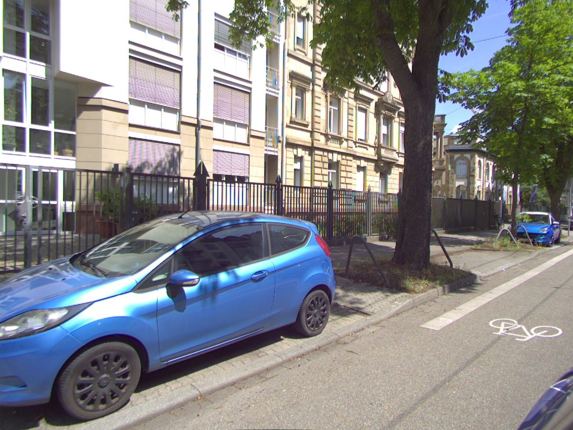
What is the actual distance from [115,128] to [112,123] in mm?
159

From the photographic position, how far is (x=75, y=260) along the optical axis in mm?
3552

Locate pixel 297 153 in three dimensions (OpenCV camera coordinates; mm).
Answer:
(615, -3270, 19798)

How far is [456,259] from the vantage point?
10.5 meters

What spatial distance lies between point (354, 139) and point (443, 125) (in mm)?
13201

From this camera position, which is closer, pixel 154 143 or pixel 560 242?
pixel 154 143

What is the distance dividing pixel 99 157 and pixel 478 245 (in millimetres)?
14497

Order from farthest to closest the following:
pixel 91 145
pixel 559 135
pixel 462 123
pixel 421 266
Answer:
pixel 559 135 > pixel 462 123 > pixel 91 145 > pixel 421 266

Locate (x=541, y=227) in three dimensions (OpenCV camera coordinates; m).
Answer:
(11.01, 0.49, 15.74)

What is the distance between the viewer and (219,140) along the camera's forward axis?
1605 cm

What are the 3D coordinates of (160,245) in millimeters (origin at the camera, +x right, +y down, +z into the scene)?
(-1224, 288, 3425)

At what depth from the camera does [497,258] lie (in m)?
11.1

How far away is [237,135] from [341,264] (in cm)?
1033

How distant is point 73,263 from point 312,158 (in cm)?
1786

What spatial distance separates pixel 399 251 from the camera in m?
7.96

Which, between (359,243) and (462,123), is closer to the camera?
(359,243)

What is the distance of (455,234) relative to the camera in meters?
18.7

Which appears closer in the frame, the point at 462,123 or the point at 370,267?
the point at 370,267

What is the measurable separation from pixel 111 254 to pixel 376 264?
19.3 feet

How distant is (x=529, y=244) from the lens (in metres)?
14.0

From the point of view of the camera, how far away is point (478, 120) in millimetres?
15646

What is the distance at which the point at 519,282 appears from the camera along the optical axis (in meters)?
7.76

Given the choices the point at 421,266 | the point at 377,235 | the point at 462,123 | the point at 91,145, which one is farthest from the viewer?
the point at 462,123
